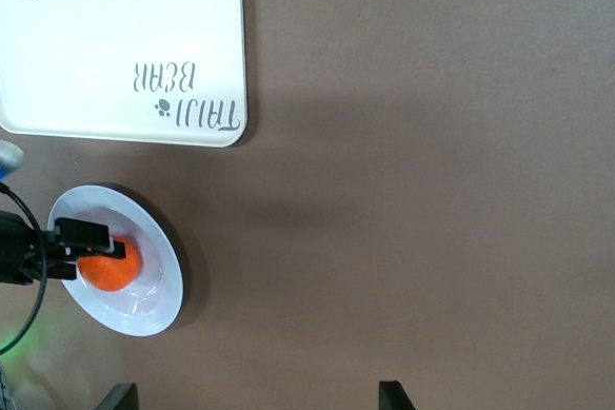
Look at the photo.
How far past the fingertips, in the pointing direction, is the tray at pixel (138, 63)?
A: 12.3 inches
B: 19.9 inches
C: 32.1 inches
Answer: A
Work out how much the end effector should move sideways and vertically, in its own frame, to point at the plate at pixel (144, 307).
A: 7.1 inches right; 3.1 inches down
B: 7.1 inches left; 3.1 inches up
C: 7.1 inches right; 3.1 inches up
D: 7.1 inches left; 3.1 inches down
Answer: D
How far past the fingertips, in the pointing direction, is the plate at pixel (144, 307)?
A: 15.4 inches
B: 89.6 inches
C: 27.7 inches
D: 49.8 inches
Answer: A
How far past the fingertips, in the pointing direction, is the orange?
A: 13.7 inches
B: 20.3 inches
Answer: A
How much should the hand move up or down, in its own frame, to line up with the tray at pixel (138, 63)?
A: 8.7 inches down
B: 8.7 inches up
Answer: B
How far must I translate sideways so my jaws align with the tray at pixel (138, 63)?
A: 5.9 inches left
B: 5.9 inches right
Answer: A
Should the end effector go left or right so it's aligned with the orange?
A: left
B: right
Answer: A
